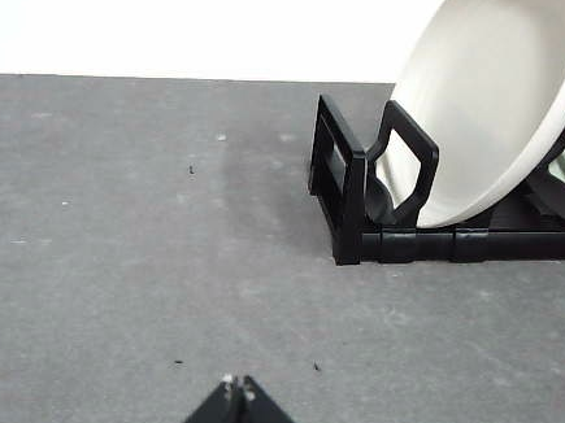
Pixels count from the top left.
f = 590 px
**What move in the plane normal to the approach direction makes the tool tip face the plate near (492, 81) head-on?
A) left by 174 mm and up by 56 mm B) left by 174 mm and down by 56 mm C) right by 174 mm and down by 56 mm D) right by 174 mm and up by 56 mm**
D

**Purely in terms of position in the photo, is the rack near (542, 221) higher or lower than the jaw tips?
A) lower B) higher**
B

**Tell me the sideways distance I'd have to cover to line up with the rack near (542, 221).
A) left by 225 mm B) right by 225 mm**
B

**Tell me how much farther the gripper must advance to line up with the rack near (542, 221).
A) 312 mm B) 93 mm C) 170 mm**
A

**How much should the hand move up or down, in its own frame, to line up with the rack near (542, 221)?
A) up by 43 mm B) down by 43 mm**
B

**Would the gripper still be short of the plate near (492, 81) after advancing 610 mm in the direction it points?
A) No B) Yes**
A

